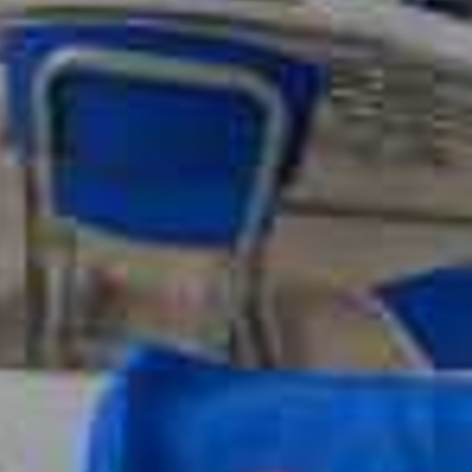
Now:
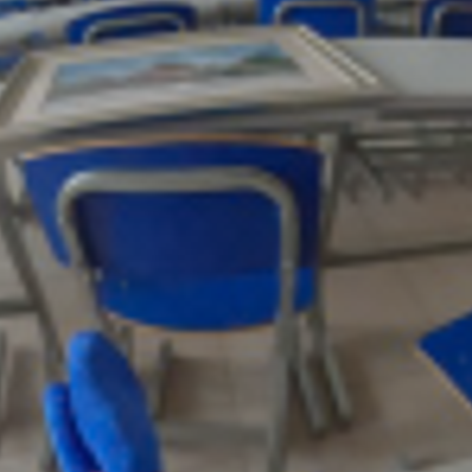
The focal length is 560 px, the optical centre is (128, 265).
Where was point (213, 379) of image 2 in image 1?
[144, 307]
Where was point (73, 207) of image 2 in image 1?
[51, 85]
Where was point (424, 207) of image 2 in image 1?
[370, 177]
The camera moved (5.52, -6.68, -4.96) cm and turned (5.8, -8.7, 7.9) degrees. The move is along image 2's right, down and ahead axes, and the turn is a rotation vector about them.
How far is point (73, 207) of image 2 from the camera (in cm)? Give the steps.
Same point in image 1: (51, 85)
Lens distortion: too large to triangulate
Depth: about 71.8 cm
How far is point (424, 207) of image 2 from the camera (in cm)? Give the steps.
Same point in image 1: (370, 177)
Lens distortion: too large to triangulate
Depth: about 194.7 cm
